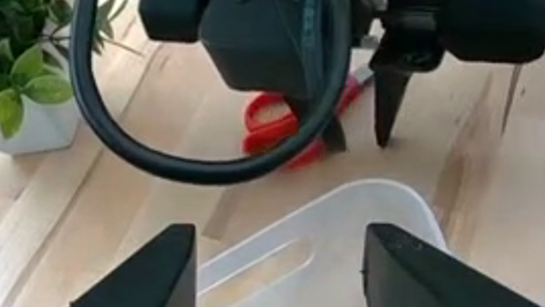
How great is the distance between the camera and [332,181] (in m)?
0.351

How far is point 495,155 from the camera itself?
0.336 meters

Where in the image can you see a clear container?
(383, 194)

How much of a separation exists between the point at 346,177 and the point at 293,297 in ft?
0.233

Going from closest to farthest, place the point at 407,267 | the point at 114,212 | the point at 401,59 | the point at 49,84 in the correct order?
the point at 407,267, the point at 401,59, the point at 49,84, the point at 114,212

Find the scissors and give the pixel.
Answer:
(277, 129)

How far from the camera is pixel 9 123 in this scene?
32.3cm

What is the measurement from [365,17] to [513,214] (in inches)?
4.90

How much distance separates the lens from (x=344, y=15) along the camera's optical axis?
23.1cm

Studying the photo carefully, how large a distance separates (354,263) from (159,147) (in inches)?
5.69

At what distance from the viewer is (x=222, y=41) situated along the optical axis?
243 mm

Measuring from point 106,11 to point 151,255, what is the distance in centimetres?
31.4

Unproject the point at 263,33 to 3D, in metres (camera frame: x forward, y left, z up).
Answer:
(0.238, 0.004, 0.044)

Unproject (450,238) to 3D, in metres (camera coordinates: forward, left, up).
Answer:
(0.315, -0.082, -0.040)

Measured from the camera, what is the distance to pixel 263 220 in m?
0.348

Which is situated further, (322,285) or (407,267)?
(322,285)

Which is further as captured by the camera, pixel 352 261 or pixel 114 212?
pixel 114 212

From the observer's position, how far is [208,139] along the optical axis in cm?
39.3

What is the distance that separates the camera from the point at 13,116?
32.3cm
